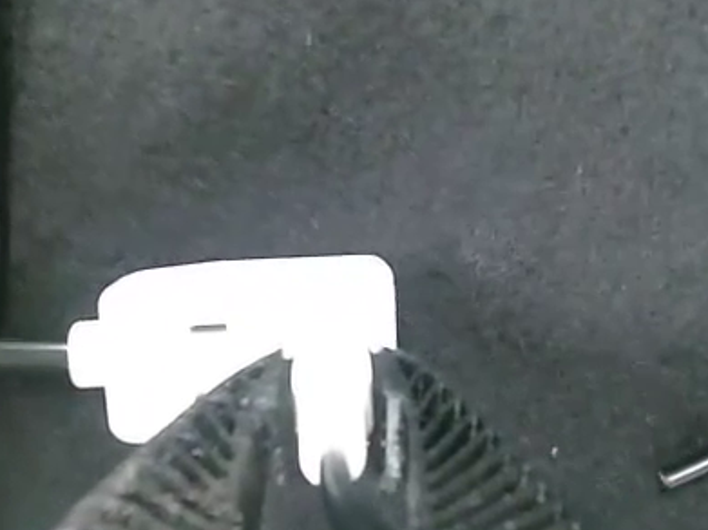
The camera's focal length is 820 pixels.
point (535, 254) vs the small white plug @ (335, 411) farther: Point (535, 254).
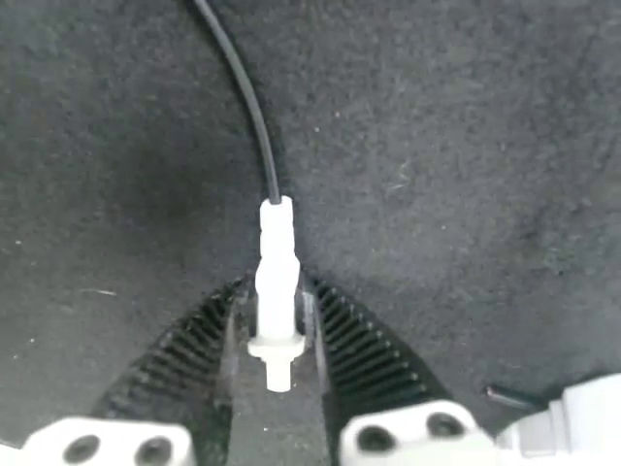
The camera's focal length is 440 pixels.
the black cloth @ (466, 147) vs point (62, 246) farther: Point (62, 246).
